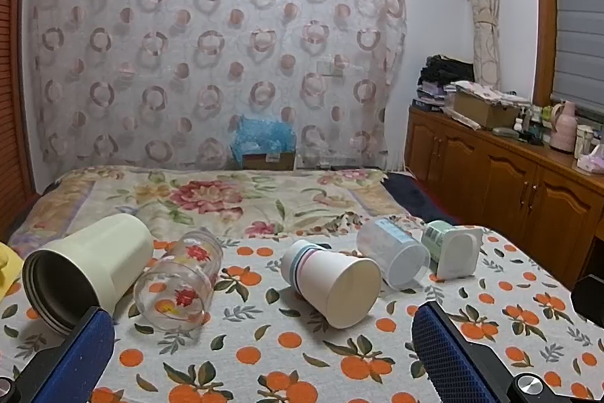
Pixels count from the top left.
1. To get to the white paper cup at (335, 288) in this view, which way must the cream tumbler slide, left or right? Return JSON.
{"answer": "right"}
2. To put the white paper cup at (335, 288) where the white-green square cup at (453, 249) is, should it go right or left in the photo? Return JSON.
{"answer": "right"}
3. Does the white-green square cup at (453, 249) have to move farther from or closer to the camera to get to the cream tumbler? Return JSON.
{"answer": "closer"}
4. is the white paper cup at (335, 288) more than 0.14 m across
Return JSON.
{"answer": false}
